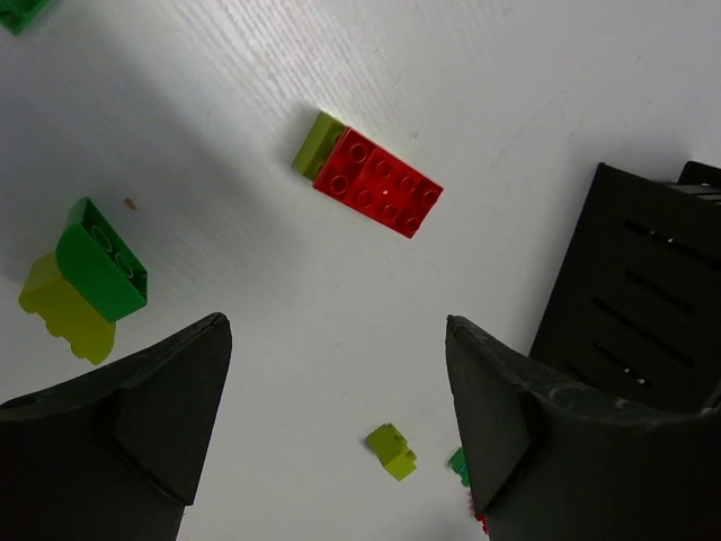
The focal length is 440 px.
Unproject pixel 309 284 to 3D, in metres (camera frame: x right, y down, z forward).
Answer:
(-0.026, 0.006, 0.271)

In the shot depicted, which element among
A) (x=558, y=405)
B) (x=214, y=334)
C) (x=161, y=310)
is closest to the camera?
(x=558, y=405)

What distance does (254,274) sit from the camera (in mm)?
253

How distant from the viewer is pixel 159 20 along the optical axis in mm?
179

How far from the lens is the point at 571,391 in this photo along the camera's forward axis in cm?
8.2

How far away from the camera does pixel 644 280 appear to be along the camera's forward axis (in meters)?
0.292

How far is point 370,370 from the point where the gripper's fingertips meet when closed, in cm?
18.9

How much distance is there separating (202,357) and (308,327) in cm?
16.6

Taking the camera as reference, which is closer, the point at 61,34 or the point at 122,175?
the point at 61,34

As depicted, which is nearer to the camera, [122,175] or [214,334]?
[214,334]

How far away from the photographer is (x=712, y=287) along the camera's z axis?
0.254m

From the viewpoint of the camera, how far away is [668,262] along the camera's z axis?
0.276m

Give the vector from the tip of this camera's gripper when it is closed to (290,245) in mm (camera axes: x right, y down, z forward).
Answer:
(-30, -34, 103)

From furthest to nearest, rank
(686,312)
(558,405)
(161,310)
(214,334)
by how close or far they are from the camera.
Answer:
(686,312), (161,310), (214,334), (558,405)

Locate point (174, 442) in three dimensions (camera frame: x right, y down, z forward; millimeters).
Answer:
(-42, 40, 104)

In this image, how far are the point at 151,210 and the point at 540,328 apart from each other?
0.322 m

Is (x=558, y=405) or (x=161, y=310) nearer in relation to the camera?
(x=558, y=405)

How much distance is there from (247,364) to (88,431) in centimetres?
21.7

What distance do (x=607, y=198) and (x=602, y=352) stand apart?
0.371 feet

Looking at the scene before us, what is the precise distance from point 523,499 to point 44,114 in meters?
0.215

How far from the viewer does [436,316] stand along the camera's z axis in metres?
0.329

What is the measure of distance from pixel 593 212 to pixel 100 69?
317mm

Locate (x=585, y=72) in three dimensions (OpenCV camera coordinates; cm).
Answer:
(14.5, -12.6, 27.2)

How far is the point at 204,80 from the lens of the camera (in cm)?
19.6

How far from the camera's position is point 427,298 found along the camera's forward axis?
0.315m

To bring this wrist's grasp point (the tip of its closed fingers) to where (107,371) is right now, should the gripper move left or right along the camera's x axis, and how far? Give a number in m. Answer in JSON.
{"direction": "left", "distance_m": 0.047}

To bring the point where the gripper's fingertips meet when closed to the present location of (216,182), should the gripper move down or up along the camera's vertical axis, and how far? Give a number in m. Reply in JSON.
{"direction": "up", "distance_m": 0.063}
